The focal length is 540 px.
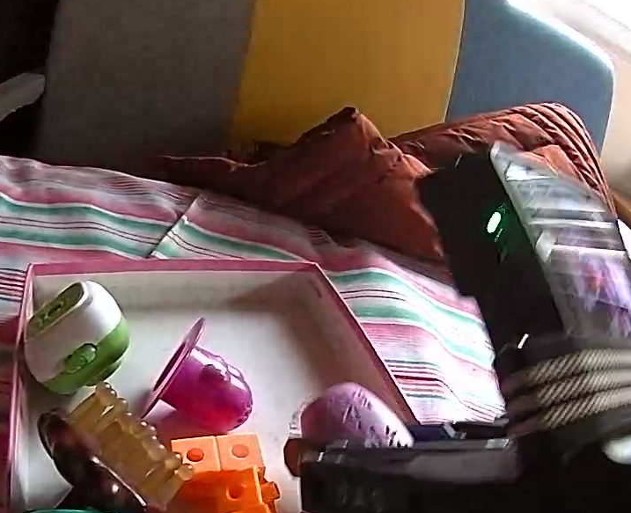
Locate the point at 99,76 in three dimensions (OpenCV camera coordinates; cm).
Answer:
(-37.8, -36.2, 93.3)

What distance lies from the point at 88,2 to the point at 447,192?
0.995 metres

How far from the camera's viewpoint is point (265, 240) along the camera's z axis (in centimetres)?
44.4

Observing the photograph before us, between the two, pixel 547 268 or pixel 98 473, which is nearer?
pixel 547 268

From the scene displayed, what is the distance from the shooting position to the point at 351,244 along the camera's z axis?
474 mm

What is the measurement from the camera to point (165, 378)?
0.728ft

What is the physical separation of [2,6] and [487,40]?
0.955 meters

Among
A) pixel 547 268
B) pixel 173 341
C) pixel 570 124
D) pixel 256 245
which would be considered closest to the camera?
pixel 547 268

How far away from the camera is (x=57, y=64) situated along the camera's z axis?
3.018 ft

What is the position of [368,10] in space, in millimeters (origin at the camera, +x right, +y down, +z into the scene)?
(120, -463, 938)

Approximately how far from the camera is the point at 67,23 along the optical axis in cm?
90.0

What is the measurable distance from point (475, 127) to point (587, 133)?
7.05 inches

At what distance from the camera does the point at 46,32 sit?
0.945 meters

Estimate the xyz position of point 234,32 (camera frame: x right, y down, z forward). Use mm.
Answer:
(-121, -418, 930)

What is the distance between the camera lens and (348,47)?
95.0 centimetres

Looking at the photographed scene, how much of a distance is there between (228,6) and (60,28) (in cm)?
31.7

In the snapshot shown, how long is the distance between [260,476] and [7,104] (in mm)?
844

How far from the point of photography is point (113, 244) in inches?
14.91

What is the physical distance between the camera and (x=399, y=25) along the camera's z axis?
0.948m

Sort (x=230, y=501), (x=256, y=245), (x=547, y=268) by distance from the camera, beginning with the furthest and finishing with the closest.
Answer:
(x=256, y=245)
(x=230, y=501)
(x=547, y=268)

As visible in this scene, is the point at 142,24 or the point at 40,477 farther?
the point at 142,24

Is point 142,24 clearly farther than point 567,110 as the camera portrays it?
Yes

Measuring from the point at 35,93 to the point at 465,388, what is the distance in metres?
0.915
